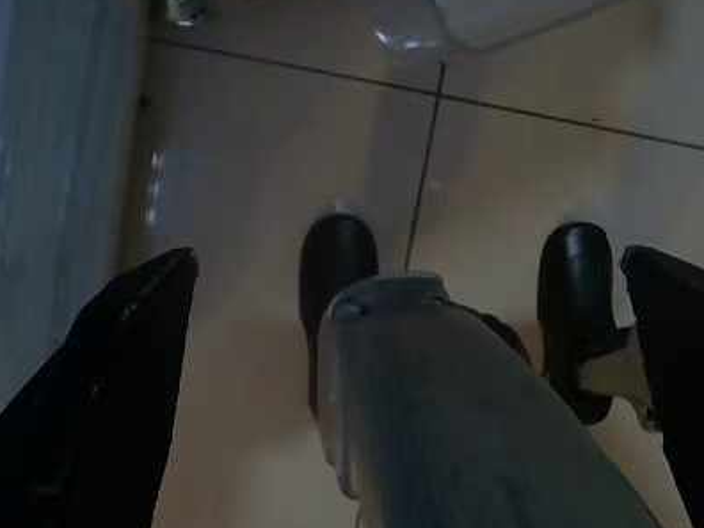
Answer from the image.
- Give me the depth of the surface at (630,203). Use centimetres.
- 64.9 cm
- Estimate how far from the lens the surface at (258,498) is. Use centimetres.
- 65.3 cm
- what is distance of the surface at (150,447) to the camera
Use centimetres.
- 9.1 cm
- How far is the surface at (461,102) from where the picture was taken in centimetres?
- 61.2 cm
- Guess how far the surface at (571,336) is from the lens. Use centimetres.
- 62.3 cm
